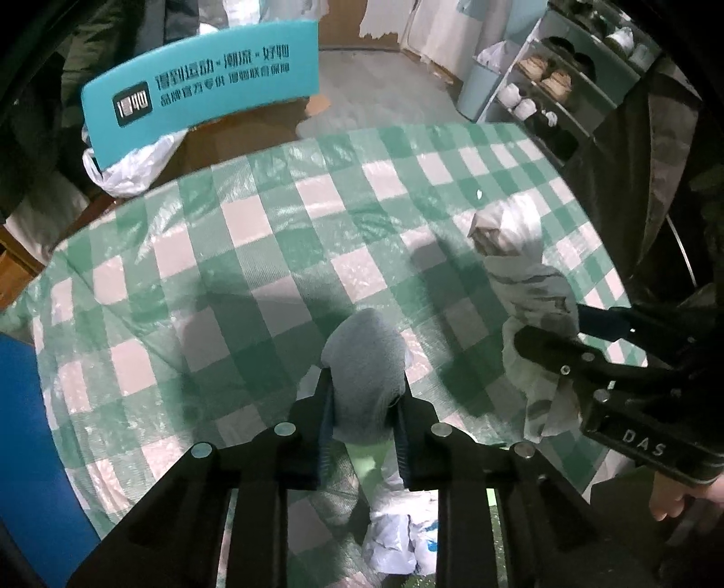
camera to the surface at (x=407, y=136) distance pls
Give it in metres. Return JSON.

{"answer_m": 0.231}

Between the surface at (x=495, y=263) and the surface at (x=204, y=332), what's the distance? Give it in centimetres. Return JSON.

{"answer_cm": 17.6}

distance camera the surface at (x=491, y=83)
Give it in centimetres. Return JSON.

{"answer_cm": 72.6}

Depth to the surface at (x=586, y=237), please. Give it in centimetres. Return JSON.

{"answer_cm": 25.5}

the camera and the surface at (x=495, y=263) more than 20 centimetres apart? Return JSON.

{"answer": false}

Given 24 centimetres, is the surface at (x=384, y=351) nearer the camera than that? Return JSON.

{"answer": true}

